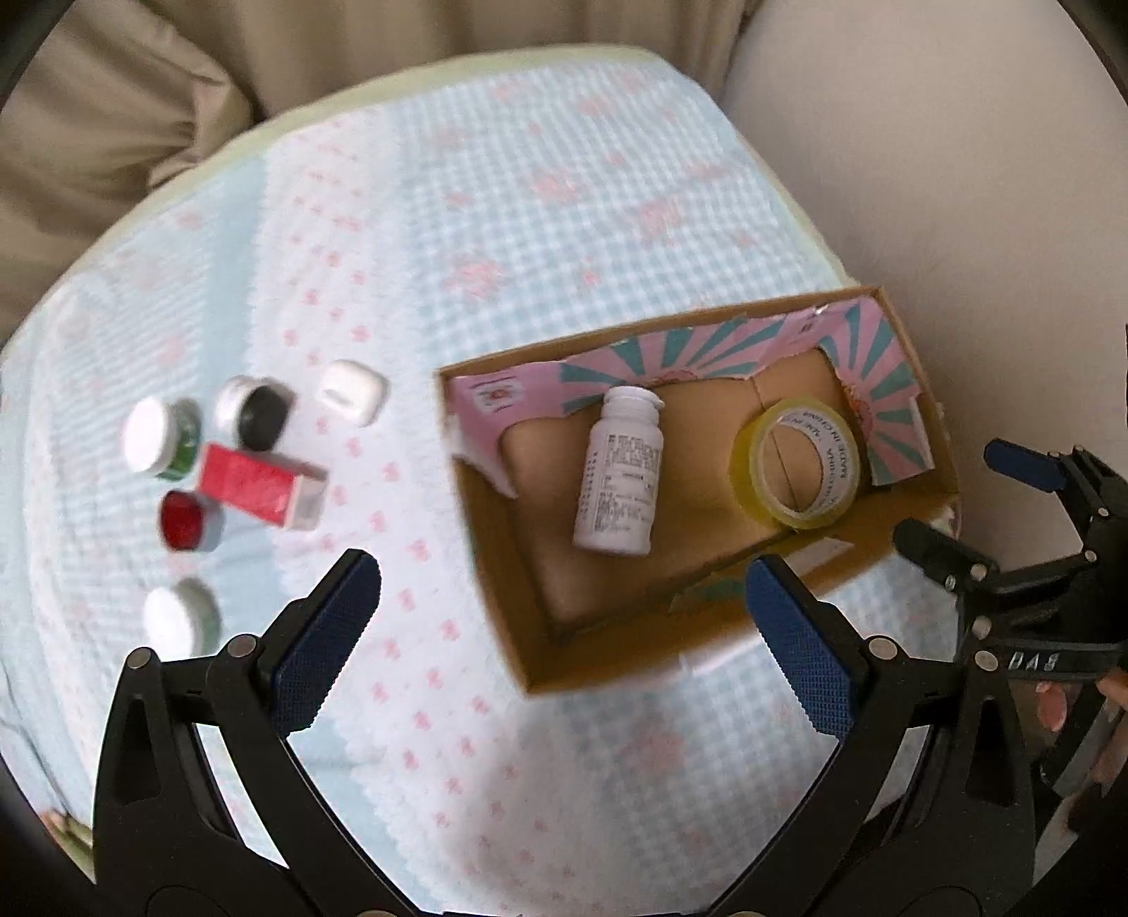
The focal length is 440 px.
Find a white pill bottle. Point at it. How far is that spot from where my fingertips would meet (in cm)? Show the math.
Where the fingertips would meet: pixel (564, 546), depth ≈ 13.1 cm
White pill bottle: pixel (621, 472), depth ≈ 25.4 cm
Forward = object depth - fingertip depth = 25.4 - 13.1 = 12.3 cm
Right of the fingertips ≈ 3.3 cm
Down from the fingertips ≈ -1.1 cm
Distance = √(forward² + right² + down²) = √(12.3² + 3.3² + (-1.1)²) = 12.8 cm
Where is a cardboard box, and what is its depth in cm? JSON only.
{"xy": [508, 606], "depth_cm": 20.1}
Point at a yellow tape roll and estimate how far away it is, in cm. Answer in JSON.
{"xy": [797, 463], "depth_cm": 30.0}
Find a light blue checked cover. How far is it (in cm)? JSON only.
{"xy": [493, 211], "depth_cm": 35.2}
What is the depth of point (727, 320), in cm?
23.0
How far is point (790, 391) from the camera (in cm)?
31.3
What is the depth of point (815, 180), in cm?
51.9
